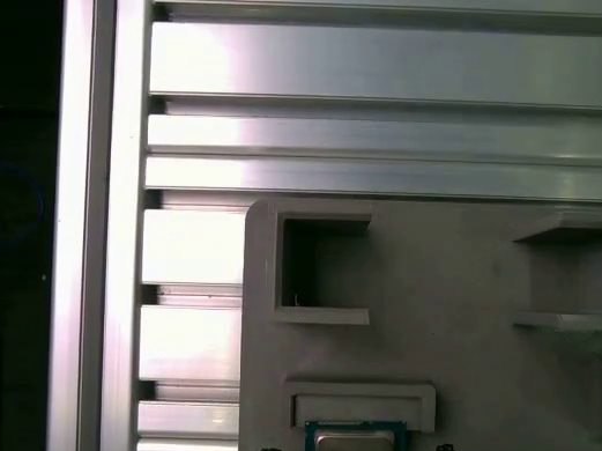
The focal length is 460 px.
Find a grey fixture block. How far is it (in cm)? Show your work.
Pixel: (324, 401)
Endpoints: (288, 404), (435, 408)
Span in pixels = √((435 − 288)² + (408 − 404)²) = 147 px
Actual span ≈ 5.5 cm
Depth = focal length × actual span / span in pixels = 460 × 5.5 / 147 = 17.2 cm
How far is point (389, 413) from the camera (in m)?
0.173
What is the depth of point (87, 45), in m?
0.191
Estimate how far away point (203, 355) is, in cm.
18.9
